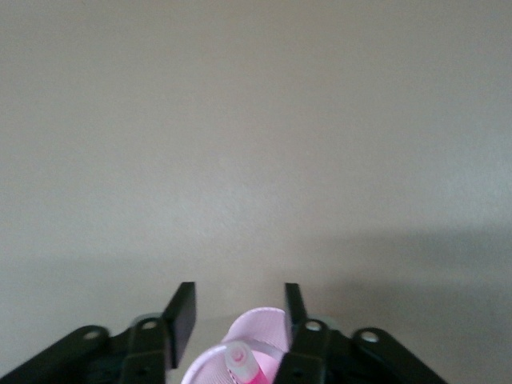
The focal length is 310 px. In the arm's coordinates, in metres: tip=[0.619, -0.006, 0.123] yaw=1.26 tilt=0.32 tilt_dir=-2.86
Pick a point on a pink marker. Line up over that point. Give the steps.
Pink marker: at (242, 364)
Where the gripper would land: (272, 286)
Offset right in the picture ≈ -0.011 m
Offset up in the picture ≈ -0.042 m
Picture right, in the arm's axes = (cos(yaw), sin(yaw)) = (cos(1.26), sin(1.26)) = (0.306, 0.952)
Picture up, in the arm's axes = (-sin(yaw), cos(yaw)) = (-0.952, 0.306)
Move = offset right × picture right + offset up × picture up = -0.011 × (0.306, 0.952) + (-0.042) × (-0.952, 0.306) = (0.037, -0.023) m
Target = tip + move = (0.619, -0.006) + (0.037, -0.023) = (0.656, -0.029) m
Length of the move = √(0.037² + (-0.023)²) = 0.044 m
Already lined up (within 0.02 m)? 0.044 ≥ 0.02, so no
